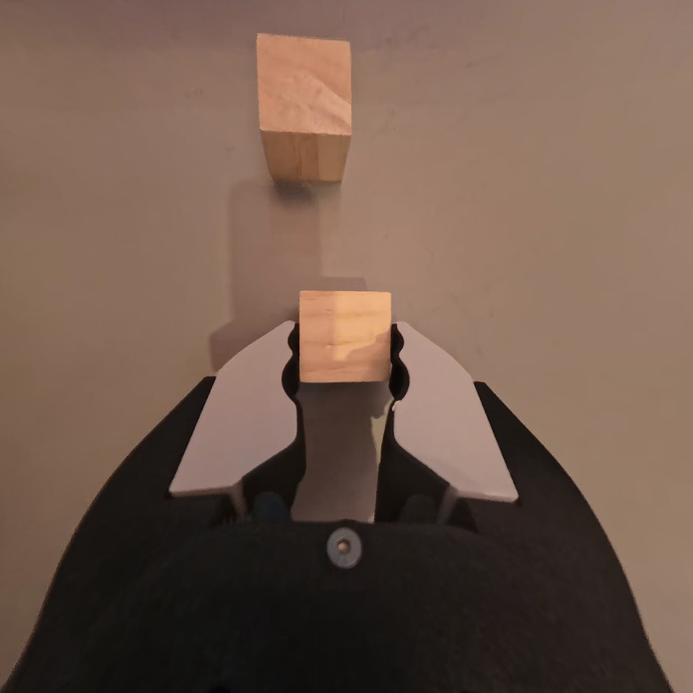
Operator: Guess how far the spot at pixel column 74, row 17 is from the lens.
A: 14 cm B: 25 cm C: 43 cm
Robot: A
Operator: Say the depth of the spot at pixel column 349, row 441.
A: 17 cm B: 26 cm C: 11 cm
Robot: A
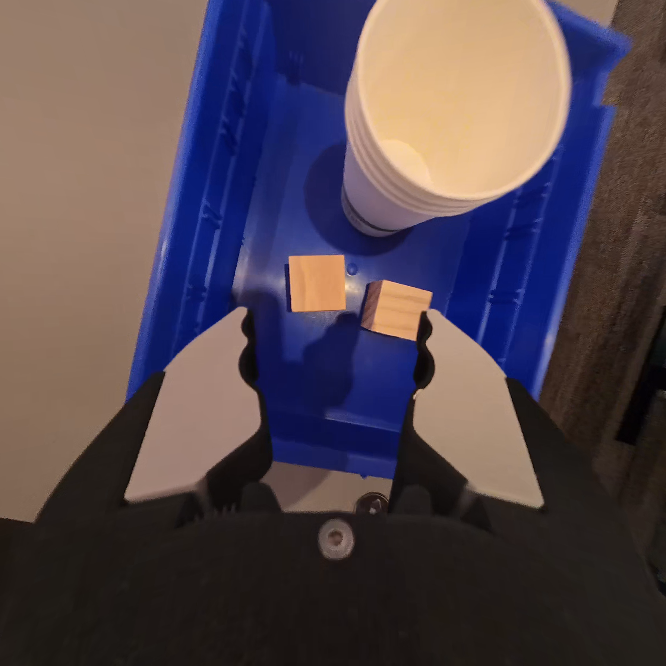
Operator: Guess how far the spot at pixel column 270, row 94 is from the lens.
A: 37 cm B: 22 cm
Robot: B
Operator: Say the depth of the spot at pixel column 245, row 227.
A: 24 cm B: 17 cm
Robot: A
